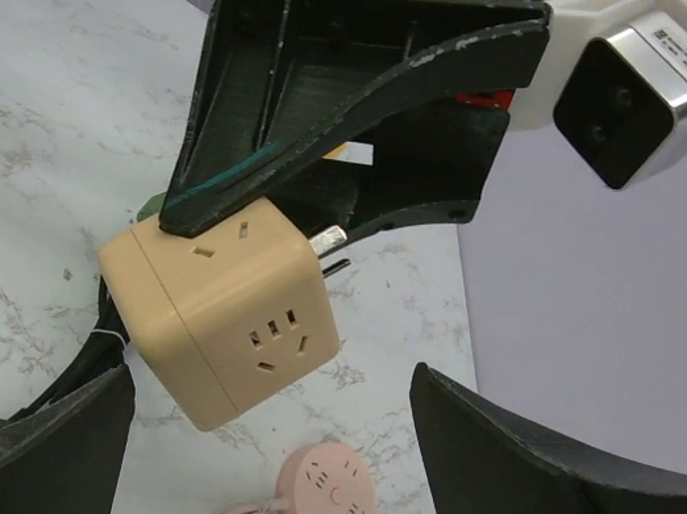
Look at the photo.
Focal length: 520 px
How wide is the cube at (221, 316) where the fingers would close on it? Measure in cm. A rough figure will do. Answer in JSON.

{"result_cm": 6}

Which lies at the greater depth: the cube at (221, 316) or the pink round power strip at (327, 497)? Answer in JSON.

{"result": "pink round power strip"}

